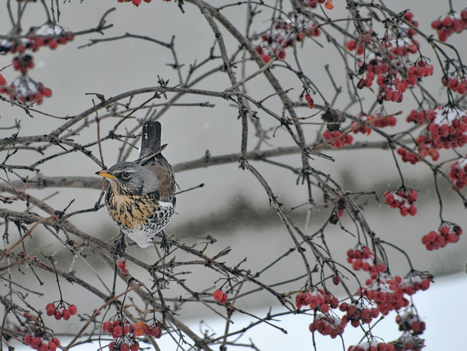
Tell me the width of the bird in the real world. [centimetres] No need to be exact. 11
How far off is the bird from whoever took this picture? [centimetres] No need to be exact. 79
